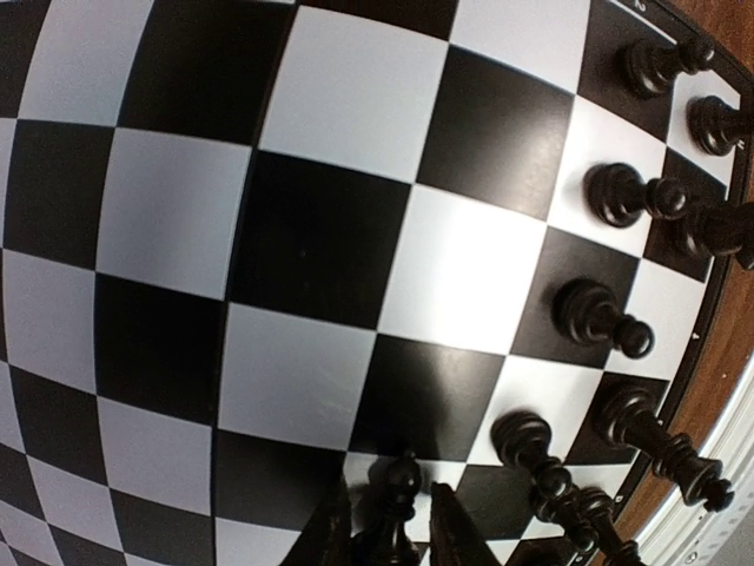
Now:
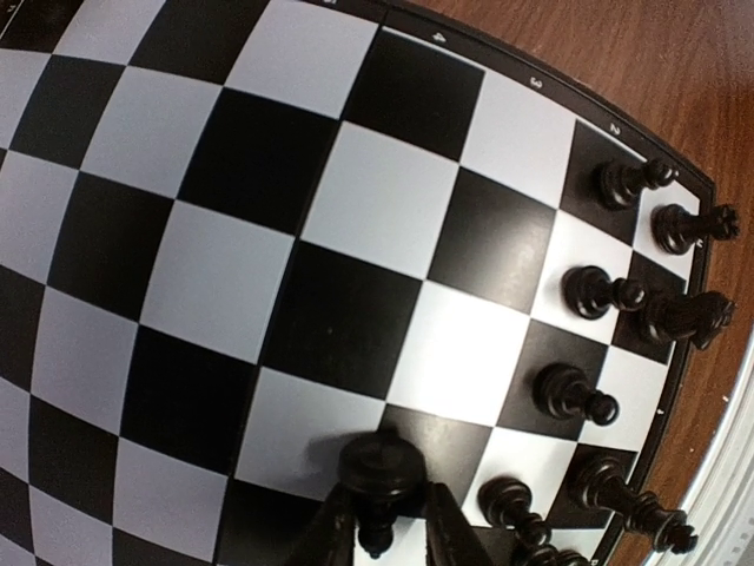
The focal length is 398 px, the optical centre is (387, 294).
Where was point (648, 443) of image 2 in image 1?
[681, 371]
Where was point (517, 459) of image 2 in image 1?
[535, 390]
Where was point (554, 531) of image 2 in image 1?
[576, 471]
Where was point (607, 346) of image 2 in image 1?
[638, 259]
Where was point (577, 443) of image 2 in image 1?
[603, 372]
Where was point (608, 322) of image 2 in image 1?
[639, 231]
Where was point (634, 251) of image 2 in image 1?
[668, 148]
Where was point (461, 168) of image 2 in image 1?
[451, 47]
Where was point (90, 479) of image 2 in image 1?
[79, 442]
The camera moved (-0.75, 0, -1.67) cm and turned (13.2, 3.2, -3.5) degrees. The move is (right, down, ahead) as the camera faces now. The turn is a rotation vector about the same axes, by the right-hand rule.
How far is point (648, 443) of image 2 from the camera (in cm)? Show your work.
Match in image 1: (681, 371)
Lens distortion: too large to triangulate
Depth ~ 11.4 cm
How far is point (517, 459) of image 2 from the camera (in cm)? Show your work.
Match in image 1: (535, 390)
Lens distortion: too large to triangulate
Depth ~ 10.4 cm
